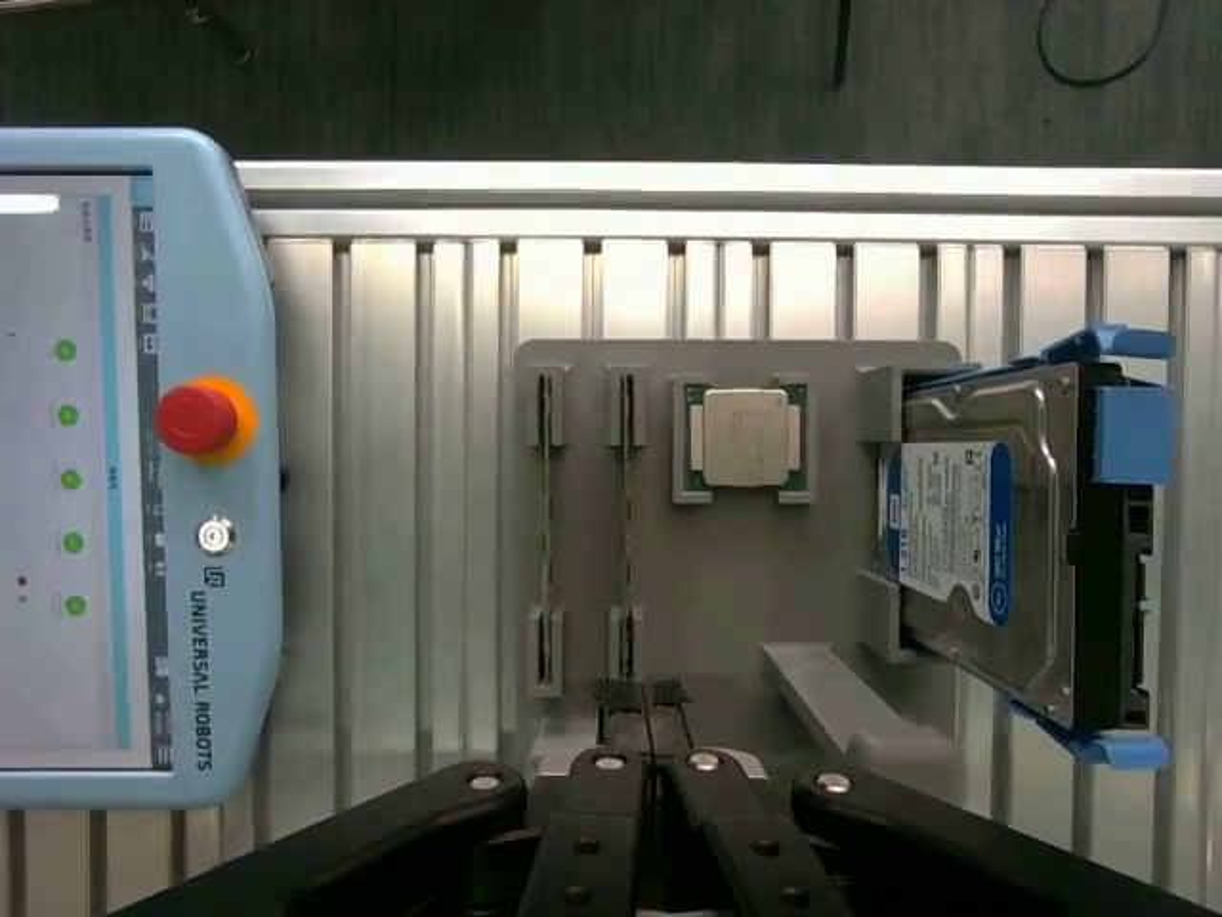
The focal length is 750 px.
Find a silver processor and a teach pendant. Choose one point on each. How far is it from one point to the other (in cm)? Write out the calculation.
Silver processor: at (745, 434), depth ≈ 33.6 cm
Teach pendant: at (117, 459), depth ≈ 32.4 cm
Gap across the image ≈ 27.5 cm
Depth gap = 33.6 - 32.4 = 1.2 cm
Distance = √(gap across the image² + depth gap²) = √(27.5² + 1.2²) = 27.5 cm
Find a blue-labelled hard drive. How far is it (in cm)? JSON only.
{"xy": [1001, 554], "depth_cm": 23.7}
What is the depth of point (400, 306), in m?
0.357
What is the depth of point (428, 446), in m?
0.361
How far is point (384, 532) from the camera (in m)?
0.360
